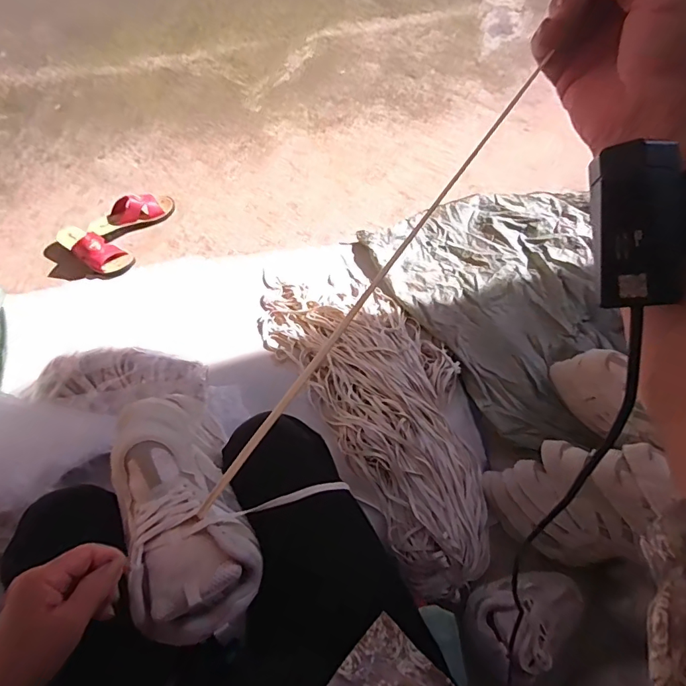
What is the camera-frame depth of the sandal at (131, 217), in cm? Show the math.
Edges: (87, 229), (173, 199)
True size across the view ≈ 25.0 cm
Size in pixels = √((173 - 87)² + (229 - 199)²) = 91 px
Focal length ≈ 450 px
Depth = focal length · true size / size in pixels = 450 · 25.0 / 91 = 123.6 cm
